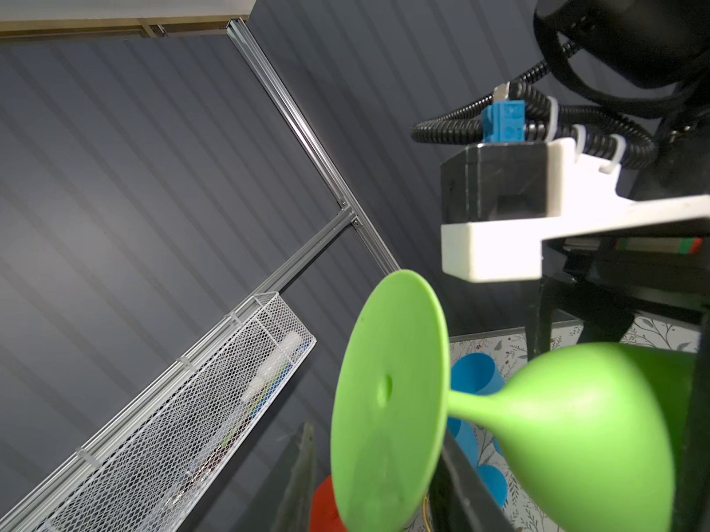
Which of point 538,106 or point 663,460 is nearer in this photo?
point 663,460

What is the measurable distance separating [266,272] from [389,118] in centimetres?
41.7

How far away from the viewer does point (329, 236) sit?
2.470 feet

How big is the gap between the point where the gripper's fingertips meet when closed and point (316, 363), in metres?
0.594

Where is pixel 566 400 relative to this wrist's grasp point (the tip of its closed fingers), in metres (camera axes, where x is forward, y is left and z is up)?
(0.004, -0.068, 0.009)

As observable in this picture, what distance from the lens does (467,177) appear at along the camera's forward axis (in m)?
0.096

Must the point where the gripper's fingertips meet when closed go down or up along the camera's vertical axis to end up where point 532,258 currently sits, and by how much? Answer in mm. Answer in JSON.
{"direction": "up", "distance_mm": 53}

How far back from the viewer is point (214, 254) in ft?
1.876

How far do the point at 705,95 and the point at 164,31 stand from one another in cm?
83.1

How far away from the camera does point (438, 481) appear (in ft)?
0.258

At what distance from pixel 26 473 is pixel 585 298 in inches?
23.37

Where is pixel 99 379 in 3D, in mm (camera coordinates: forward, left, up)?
(426, 350, -146)

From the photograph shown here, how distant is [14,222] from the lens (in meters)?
0.409

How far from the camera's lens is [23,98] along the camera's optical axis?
446 mm

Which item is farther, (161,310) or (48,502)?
(161,310)

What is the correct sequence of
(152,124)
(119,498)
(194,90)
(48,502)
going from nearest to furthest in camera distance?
(119,498), (48,502), (152,124), (194,90)

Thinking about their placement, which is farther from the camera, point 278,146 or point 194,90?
point 278,146

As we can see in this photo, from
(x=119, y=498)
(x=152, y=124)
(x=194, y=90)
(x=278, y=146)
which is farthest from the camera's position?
(x=278, y=146)

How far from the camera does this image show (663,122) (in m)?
0.148

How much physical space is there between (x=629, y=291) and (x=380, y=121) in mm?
642

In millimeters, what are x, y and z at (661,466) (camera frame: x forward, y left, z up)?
(91, -98, -60)

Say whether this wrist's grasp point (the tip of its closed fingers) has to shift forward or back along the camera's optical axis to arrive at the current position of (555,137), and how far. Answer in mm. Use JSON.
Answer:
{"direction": "forward", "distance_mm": 22}

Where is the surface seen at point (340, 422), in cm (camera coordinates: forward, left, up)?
(12.6, 0.6, -6.2)

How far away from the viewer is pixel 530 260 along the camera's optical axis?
97 mm

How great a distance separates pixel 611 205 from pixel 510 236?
55mm

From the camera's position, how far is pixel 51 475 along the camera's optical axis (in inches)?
14.75

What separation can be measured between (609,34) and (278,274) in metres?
0.584
